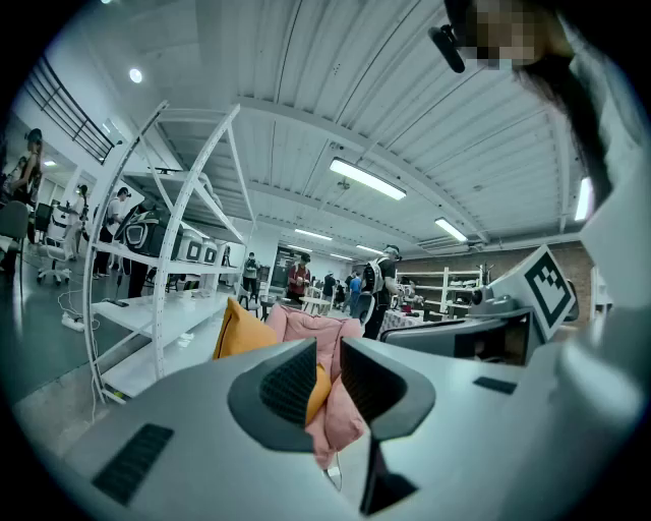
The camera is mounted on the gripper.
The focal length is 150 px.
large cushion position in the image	x=242, y=335
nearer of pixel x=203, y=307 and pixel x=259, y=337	Pixel x=259, y=337
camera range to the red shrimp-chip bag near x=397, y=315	Red shrimp-chip bag not visible
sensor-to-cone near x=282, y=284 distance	Not in frame
